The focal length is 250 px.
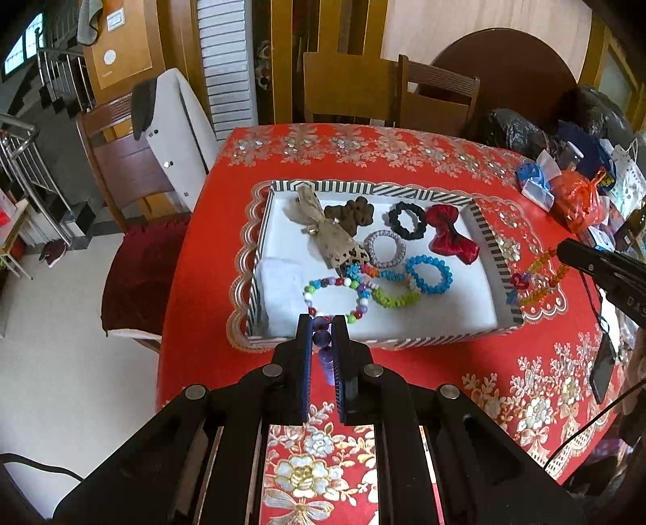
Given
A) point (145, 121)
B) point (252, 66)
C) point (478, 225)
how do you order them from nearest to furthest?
point (478, 225) → point (145, 121) → point (252, 66)

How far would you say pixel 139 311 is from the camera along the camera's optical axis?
1.871 ft

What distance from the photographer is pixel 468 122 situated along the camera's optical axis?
2.715 ft

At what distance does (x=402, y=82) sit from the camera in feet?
2.285

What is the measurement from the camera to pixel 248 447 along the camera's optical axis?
0.146 ft

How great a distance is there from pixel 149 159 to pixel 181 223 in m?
0.259

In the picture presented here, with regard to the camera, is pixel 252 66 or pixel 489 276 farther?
pixel 252 66

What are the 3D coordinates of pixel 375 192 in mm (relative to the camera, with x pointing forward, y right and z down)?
(355, 82, -107)

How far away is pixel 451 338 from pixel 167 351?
314 millimetres

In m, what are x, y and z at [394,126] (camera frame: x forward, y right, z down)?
(0.864, 0.299, -0.555)

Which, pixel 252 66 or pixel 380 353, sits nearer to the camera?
pixel 380 353

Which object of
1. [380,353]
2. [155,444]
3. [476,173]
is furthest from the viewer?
[476,173]

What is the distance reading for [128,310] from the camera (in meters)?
0.567

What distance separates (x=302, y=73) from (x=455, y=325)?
3.398 feet

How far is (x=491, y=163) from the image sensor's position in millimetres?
520

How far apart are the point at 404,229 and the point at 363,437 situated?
26.8cm

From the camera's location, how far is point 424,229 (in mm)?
338

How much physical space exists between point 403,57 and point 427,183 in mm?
622

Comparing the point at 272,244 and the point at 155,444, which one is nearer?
the point at 155,444

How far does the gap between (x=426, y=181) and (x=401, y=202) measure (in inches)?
4.93

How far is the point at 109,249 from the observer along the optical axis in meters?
1.214

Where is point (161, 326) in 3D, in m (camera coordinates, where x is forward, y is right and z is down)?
(0.554, -0.425, 0.167)

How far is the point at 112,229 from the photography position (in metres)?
1.300
